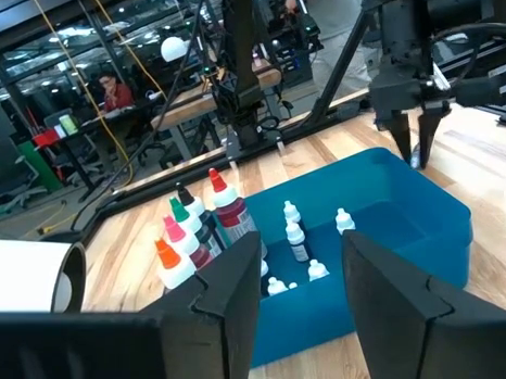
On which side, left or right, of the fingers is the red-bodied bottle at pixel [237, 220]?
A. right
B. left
B
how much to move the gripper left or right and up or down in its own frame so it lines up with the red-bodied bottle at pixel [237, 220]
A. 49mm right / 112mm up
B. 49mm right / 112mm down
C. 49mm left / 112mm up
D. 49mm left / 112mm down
D
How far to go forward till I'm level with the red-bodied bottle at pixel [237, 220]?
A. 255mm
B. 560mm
A
